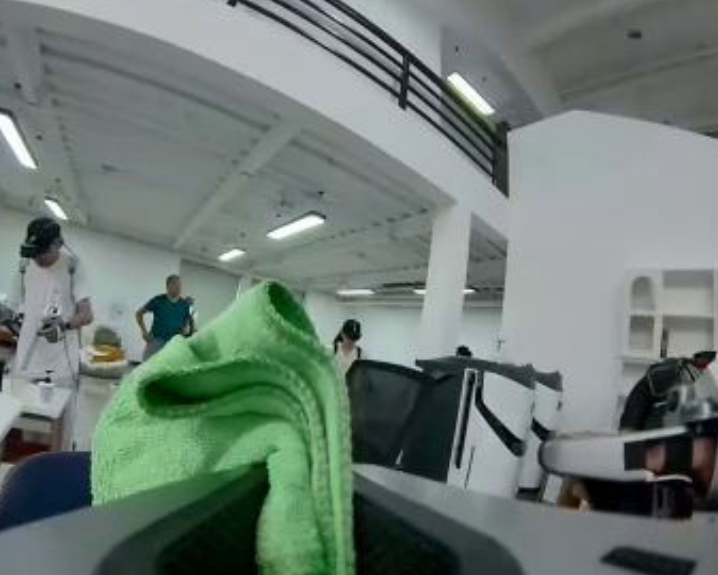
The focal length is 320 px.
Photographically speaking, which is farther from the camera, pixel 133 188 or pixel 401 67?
pixel 133 188

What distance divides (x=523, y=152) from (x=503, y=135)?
562 mm

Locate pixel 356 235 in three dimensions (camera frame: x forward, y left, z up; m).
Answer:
(4.525, 0.020, 0.730)

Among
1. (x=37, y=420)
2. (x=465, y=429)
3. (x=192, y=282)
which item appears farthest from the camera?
(x=192, y=282)

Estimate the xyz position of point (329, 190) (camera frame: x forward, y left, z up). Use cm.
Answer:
(347.7, 30.5, 106.6)

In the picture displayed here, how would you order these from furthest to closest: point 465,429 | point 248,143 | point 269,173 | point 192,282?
point 192,282
point 269,173
point 248,143
point 465,429

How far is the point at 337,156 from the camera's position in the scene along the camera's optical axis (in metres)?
2.798

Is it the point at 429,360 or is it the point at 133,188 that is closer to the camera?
the point at 429,360

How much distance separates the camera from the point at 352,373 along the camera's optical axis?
1.494 metres

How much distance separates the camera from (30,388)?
930 millimetres

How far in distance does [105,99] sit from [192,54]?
1.338m

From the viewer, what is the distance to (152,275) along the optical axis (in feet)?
16.577

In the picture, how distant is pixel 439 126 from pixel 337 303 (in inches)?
160.27

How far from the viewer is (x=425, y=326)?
2724mm

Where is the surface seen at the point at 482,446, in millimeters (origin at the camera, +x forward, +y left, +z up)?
(1712, -729, -880)

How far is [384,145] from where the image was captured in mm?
2230

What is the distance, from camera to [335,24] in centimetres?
228.8

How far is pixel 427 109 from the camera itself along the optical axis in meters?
2.951

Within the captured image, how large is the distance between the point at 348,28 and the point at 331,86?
88.3 centimetres

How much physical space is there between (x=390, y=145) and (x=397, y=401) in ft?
5.877

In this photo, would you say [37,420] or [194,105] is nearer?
[37,420]

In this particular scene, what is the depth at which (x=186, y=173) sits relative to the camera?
3.262 meters

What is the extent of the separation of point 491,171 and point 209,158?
308.1 centimetres
